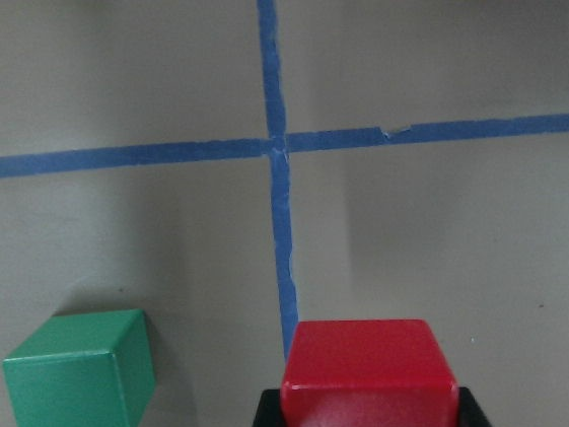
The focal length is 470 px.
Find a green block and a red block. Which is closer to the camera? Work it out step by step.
Green block: pixel (79, 379), depth ≈ 20.9 cm
Red block: pixel (370, 387), depth ≈ 13.5 cm
Depths: 13.5 < 20.9
Closer to the camera: red block
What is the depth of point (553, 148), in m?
0.263
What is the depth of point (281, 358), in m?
0.275
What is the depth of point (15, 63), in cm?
21.9
